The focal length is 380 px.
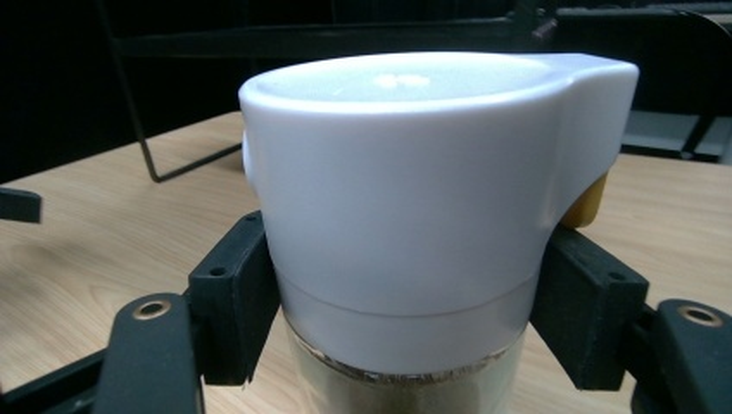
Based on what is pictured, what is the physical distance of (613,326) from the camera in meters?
0.066

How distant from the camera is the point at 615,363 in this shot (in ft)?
0.222

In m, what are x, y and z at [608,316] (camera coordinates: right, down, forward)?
(0.043, 0.019, 0.065)

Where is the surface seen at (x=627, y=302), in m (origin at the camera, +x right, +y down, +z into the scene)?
(0.045, 0.017, 0.064)

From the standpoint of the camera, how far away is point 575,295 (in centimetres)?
7.1

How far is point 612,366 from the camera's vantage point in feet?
0.223

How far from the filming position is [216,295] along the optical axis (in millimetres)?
67

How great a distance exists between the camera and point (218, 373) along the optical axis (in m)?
0.071

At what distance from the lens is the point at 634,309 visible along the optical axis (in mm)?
65

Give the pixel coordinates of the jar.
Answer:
(406,188)

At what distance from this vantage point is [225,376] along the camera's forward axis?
7.2cm
